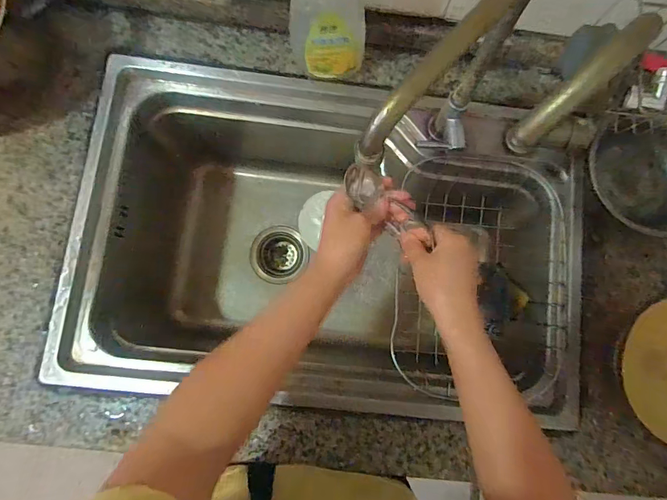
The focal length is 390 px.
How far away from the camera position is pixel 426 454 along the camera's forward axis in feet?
1.64

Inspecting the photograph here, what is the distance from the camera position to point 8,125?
1.849ft

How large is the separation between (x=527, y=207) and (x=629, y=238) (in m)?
0.15

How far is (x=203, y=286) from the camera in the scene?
0.79 m

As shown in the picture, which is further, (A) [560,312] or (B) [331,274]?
(A) [560,312]

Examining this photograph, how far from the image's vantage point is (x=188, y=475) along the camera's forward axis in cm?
30.9

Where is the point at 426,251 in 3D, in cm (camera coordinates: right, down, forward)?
(9.5, 0.2, 39.0)

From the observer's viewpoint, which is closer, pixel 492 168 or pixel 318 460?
pixel 318 460

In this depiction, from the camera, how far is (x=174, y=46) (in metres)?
0.59

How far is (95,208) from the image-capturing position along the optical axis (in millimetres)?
557

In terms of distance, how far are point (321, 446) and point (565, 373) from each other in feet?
1.11

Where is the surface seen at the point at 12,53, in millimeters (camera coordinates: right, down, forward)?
(-377, -233, 497)

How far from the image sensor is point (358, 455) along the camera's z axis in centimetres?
50.1

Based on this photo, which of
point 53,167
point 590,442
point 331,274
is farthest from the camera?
point 53,167

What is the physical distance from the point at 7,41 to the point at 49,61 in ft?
0.17

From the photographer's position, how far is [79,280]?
21.22 inches

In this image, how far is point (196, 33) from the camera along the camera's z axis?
591 millimetres

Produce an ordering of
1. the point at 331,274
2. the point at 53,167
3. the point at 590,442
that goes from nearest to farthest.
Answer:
the point at 331,274 < the point at 590,442 < the point at 53,167

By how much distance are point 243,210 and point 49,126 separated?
31.1 cm

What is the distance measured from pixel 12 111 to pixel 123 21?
19.4 centimetres

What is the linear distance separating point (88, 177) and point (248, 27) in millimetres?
310

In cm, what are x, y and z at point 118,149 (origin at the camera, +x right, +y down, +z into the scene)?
(-29.9, -14.1, 57.6)

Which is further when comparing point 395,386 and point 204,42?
point 204,42
